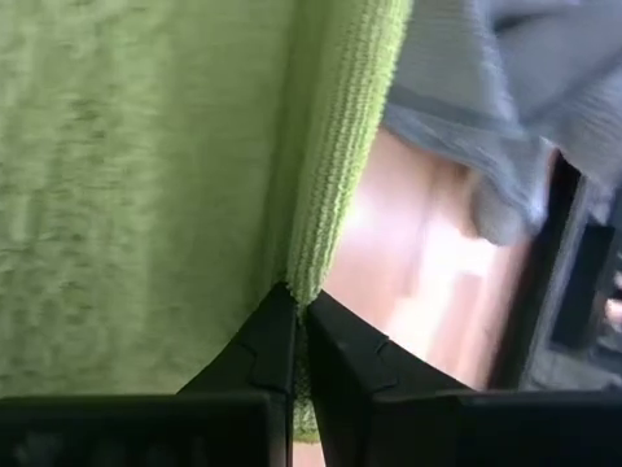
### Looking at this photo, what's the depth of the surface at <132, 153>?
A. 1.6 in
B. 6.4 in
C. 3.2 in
C.

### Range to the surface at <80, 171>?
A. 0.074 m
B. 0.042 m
A.

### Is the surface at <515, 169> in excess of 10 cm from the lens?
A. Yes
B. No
A.

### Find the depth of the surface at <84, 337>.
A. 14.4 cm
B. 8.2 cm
B.

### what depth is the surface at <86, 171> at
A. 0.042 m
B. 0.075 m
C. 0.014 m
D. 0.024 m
B.

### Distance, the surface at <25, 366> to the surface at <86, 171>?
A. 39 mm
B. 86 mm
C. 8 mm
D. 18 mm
A.

